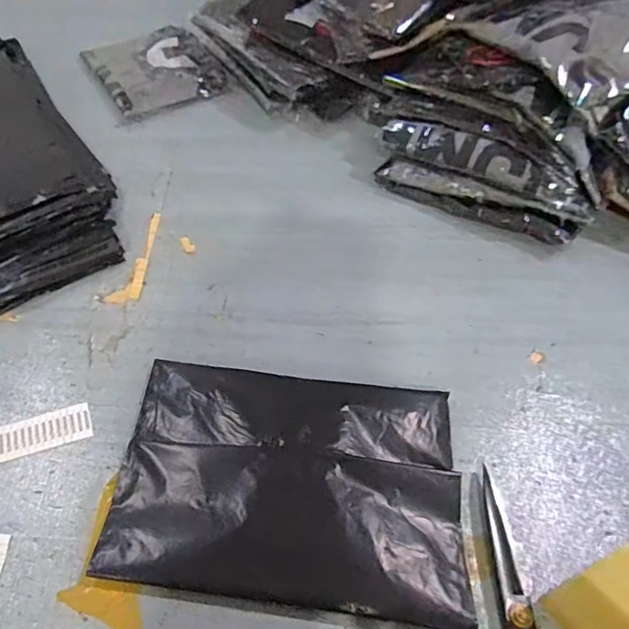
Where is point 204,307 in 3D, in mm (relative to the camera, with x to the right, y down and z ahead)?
(-118, -7, 561)

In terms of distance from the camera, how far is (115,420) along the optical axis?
458 mm

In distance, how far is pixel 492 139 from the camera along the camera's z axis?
642 mm

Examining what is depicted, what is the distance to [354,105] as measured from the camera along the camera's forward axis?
2.611 feet

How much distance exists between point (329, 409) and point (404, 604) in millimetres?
161

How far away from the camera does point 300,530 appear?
39.1cm

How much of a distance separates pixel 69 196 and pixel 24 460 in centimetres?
30.2

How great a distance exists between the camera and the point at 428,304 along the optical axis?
1.909ft

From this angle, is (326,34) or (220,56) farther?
(220,56)

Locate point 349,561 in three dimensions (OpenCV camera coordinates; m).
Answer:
(0.026, 0.183, 0.380)

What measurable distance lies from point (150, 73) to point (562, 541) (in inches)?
31.47

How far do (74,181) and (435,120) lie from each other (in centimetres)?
42.0

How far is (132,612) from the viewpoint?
35.4 cm

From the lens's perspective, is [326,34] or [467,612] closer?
[467,612]

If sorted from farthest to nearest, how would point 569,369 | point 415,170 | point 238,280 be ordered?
point 415,170 > point 238,280 > point 569,369

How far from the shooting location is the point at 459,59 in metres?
0.678

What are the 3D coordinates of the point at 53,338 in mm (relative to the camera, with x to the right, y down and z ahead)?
(-267, 24, 519)

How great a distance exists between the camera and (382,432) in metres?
0.452

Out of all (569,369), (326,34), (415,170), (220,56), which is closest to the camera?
(569,369)

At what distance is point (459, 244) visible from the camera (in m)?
0.642

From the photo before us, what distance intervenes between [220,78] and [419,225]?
40.6 centimetres

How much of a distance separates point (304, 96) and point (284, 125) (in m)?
0.044

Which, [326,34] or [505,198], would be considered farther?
[326,34]
